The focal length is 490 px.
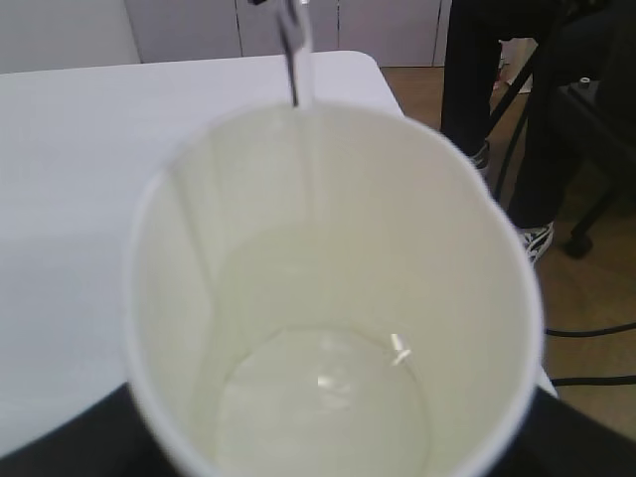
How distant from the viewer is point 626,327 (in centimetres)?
104.5

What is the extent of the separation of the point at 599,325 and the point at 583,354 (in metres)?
0.09

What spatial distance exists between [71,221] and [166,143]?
0.320ft

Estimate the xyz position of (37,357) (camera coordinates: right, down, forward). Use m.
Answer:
(-0.136, 0.065, 0.239)

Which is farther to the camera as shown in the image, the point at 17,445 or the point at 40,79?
the point at 40,79

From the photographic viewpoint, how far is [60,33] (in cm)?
104.6

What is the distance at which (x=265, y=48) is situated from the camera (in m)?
1.70

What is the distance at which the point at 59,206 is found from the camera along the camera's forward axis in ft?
1.07

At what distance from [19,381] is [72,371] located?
0.92 inches

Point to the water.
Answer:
(299,59)

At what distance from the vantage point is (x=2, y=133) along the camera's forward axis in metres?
0.39

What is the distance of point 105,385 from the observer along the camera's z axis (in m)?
0.23

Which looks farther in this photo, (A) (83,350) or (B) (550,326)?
(B) (550,326)

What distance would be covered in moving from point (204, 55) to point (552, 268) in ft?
4.13

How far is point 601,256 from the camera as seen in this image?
120.2cm

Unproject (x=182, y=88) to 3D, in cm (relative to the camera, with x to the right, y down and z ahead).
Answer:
(-12.4, -12.2, 44.8)

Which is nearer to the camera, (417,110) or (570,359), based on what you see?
(570,359)

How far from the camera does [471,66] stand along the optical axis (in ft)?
3.98
